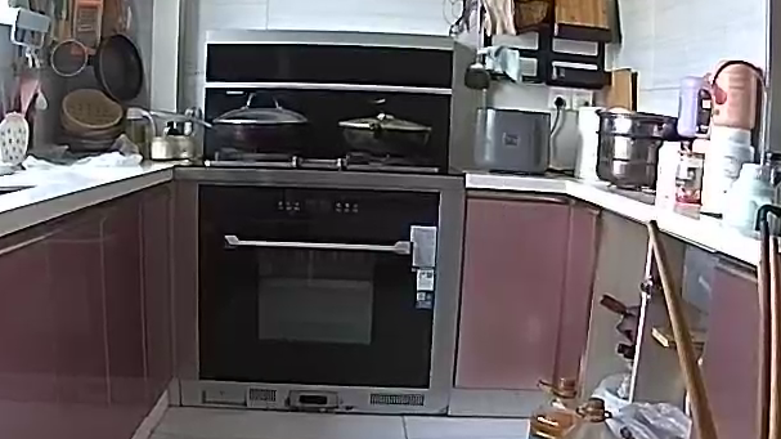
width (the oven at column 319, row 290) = 0.9 m.
